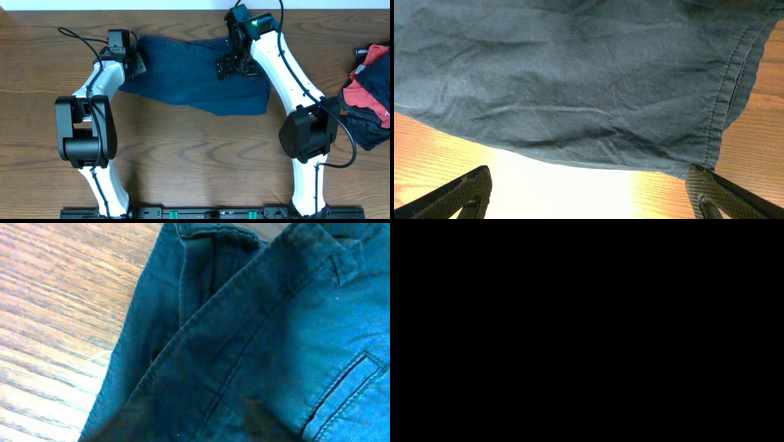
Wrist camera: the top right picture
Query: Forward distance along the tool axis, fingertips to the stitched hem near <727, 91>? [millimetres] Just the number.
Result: 110
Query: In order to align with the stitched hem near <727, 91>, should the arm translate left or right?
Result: right
